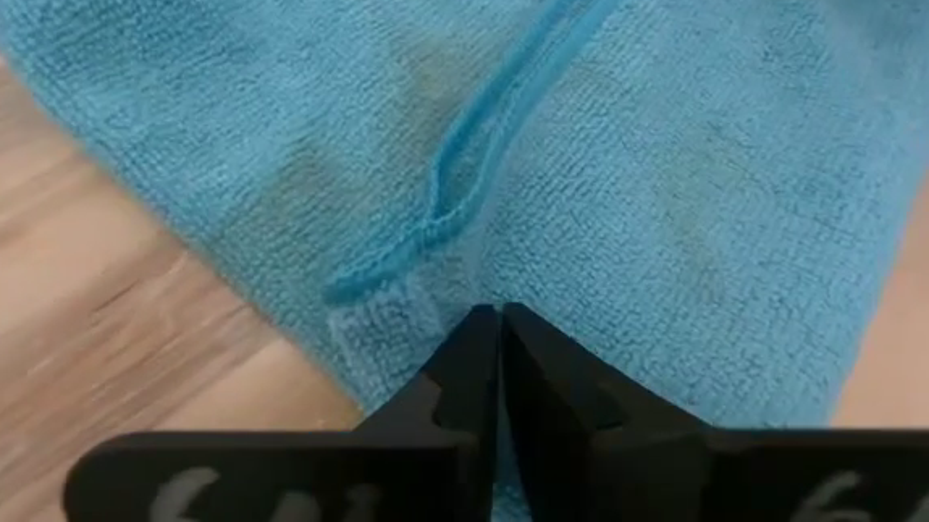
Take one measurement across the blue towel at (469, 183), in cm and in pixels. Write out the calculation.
Physical span ≈ 19.4 cm
Endpoints: (125, 183), (918, 183)
Span in pixels = 918 - 125 = 793 px
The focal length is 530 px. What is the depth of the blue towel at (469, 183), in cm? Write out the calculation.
Depth = focal length * physical span / span in pixels = 530 * 19.4 / 793 = 13.0 cm
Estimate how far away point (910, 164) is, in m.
0.139
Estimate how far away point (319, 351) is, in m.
0.101
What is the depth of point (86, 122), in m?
0.106
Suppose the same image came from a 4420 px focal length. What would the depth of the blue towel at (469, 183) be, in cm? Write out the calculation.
Depth = focal length * physical span / span in pixels = 4420 * 19.4 / 793 = 108.1 cm
